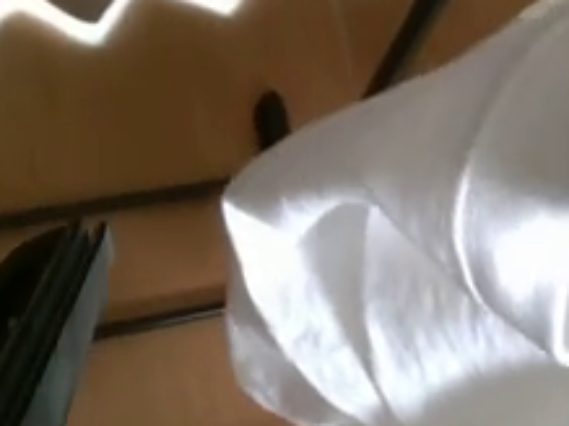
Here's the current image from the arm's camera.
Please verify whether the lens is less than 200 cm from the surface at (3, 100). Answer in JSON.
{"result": true}
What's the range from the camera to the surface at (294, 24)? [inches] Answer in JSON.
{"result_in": 46.5}
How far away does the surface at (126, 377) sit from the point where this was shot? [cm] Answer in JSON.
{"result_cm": 106.4}
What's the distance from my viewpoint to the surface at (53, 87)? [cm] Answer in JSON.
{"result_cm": 113.5}
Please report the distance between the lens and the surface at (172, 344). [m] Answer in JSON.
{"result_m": 1.087}
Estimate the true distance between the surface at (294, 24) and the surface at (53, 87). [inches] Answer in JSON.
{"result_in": 13.1}
